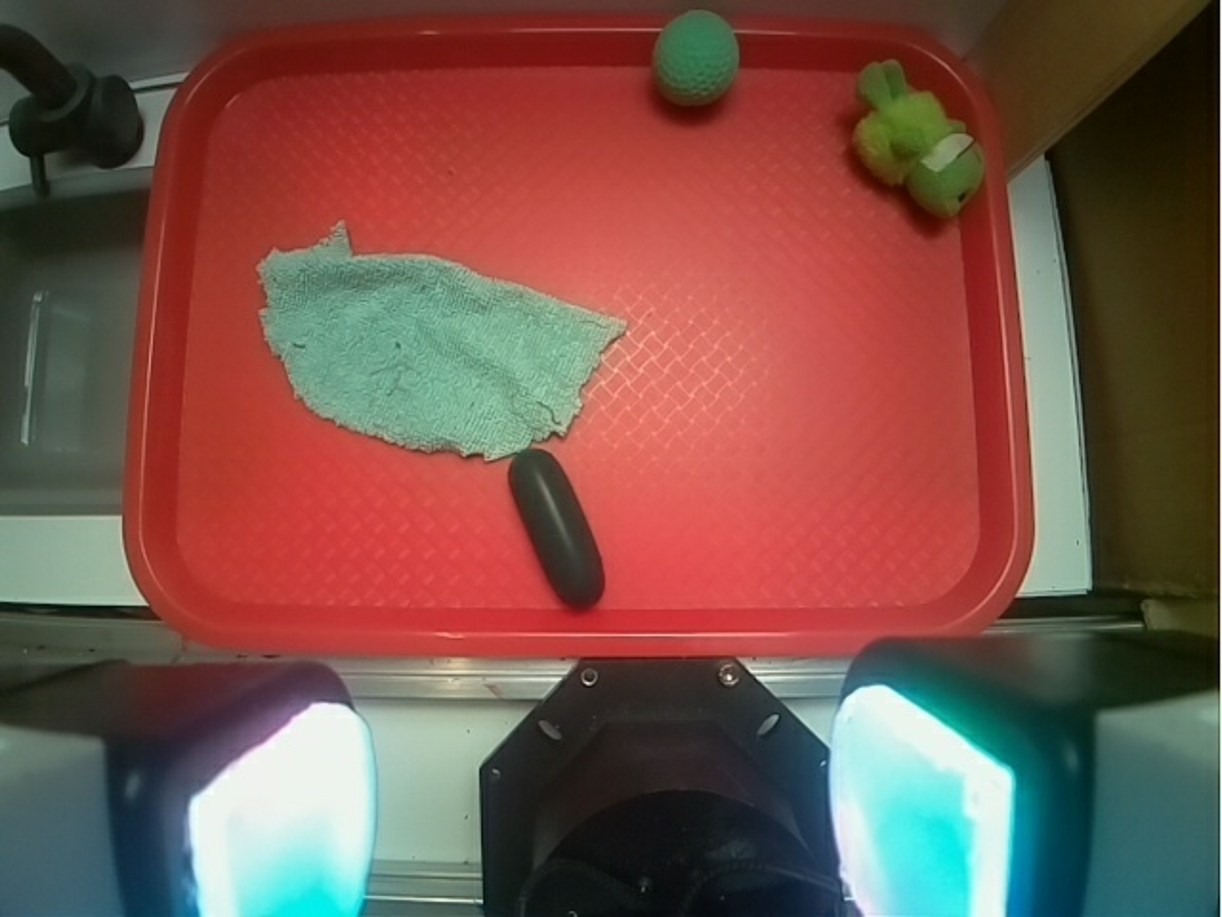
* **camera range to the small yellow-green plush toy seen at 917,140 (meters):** 0.278
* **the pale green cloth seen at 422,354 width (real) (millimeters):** 87
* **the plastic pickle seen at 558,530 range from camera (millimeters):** 268
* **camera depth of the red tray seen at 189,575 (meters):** 0.285
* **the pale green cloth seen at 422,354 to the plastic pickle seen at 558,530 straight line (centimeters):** 10.4
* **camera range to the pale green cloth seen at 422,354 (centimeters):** 29.1
